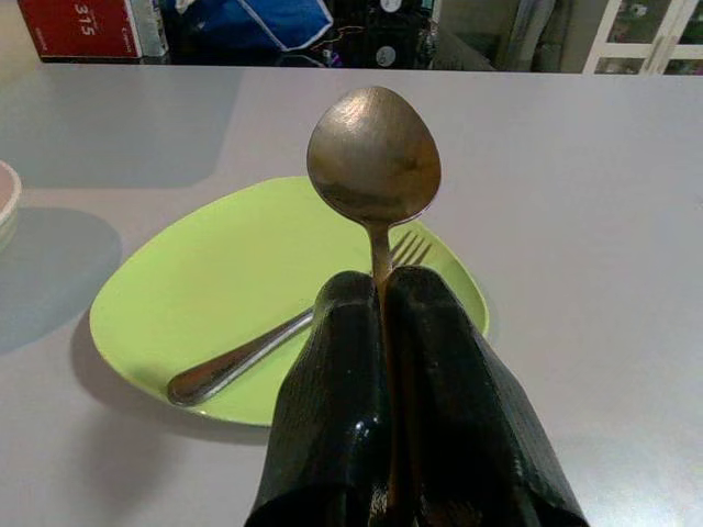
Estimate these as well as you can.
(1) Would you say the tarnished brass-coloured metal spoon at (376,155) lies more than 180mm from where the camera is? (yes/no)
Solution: no
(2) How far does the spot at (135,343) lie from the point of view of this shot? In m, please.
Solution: 0.231m
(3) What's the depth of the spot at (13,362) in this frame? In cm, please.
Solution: 22.5cm
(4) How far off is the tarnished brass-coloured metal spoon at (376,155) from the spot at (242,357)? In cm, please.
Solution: 14.4cm
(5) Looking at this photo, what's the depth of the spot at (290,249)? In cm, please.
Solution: 30.6cm
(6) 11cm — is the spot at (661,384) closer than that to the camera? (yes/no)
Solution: no
